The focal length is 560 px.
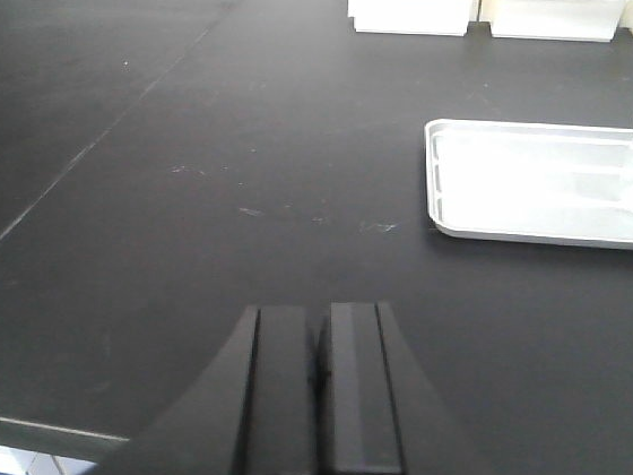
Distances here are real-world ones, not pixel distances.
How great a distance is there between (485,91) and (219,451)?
1.645 feet

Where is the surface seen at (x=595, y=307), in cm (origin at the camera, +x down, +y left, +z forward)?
(3.7, -14.9, 30.4)

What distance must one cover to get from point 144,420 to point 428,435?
208mm

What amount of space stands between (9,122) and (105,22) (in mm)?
272

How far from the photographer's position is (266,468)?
0.253 ft

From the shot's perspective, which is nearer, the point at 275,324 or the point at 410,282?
the point at 275,324

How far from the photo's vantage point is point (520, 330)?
0.291 metres

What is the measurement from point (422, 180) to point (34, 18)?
0.581 m

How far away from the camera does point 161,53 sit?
59.7cm

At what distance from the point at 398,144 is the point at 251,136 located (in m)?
0.120

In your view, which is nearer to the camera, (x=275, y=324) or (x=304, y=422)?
(x=304, y=422)

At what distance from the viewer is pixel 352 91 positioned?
51.7cm

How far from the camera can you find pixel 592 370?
0.273m

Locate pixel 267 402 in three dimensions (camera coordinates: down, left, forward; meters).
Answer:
(0.026, 0.008, 0.090)

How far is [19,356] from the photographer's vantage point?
0.924ft

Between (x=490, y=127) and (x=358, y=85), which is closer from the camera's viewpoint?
(x=490, y=127)

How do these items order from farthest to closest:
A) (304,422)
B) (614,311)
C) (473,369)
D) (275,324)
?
1. (614,311)
2. (473,369)
3. (275,324)
4. (304,422)

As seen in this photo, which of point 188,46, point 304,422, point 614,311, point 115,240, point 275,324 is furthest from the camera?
point 188,46

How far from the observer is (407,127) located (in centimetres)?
46.0

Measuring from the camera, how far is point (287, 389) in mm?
92

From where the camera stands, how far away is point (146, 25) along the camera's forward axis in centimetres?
67.0

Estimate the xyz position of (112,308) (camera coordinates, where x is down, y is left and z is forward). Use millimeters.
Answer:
(38, 111, 306)

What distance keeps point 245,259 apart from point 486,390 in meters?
0.152
